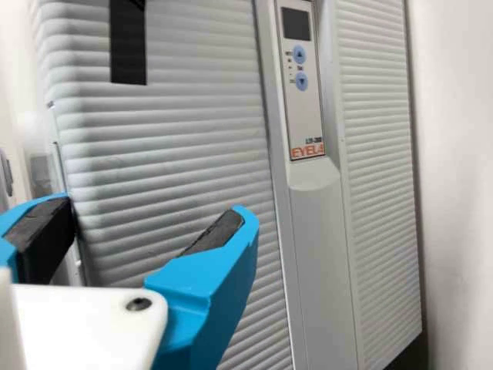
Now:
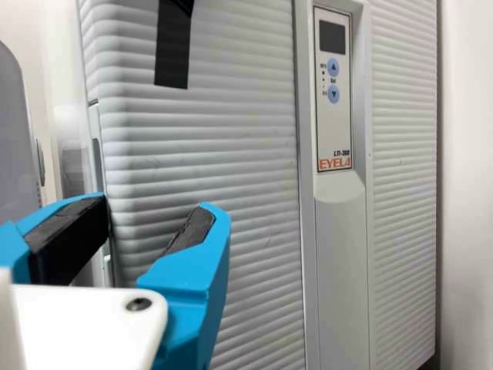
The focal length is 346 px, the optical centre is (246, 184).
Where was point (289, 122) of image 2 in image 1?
[257, 112]
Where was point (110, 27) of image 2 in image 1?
[60, 26]
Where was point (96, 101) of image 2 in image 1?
[52, 103]
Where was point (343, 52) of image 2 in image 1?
[308, 39]
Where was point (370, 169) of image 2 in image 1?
[344, 154]
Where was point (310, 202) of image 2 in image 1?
[284, 191]
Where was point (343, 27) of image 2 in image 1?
[306, 13]
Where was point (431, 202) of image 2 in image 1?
[408, 183]
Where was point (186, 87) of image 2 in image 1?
[145, 83]
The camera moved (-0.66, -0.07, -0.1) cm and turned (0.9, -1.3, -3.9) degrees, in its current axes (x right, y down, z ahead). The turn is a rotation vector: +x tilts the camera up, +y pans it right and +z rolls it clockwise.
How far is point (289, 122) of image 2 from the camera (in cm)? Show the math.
In image 1: (257, 112)
Lens distortion: small
Corrected for the turn = (257, 112) rotated by (-0.9, 1.3, 3.9) degrees = (269, 119)
Parallax in x = 269 − 289 = -20 px
Pixels from centre = 269 − 246 = 23 px
Depth = (focal length × move right − pixels from centre × move ahead) / parallax = (346 × (-0.66) − 23 × (-0.1)) / (-20) = (-228.36 − (-2.3)) / (-20) = -226.06 / (-20) = 11.3 cm
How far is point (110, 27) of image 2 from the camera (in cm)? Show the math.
In image 1: (60, 26)
Lens distortion: small
Corrected for the turn = (60, 26) rotated by (-0.9, 1.3, 3.9) degrees = (82, 23)
Parallax in x = 82 − 110 = -28 px
Pixels from centre = 82 − 246 = -164 px
Depth = (focal length × move right − pixels from centre × move ahead) / parallax = (346 × (-0.66) − (-164) × (-0.1)) / (-28) = (-228.36 − 16.4) / (-28) = -244.76 / (-28) = 8.7 cm
